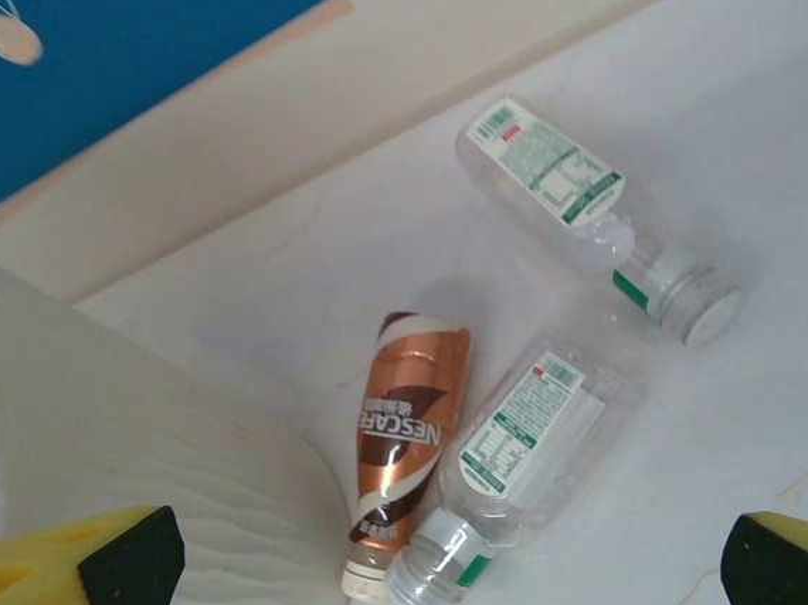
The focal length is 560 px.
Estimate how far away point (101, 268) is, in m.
0.593
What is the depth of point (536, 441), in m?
0.268
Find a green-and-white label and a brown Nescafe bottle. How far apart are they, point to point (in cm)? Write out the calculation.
Green-and-white label: pixel (570, 182), depth: about 31.9 cm
Brown Nescafe bottle: pixel (416, 380), depth: about 31.8 cm
Gap in the image plane: about 14.4 cm
Depth gap = 31.9 - 31.8 = 0.1 cm
Distance = sqrt(gap in the image plane^2 + depth gap^2) = sqrt(14.4^2 + 0.1^2) = 14.4 cm
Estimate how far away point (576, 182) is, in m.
0.317
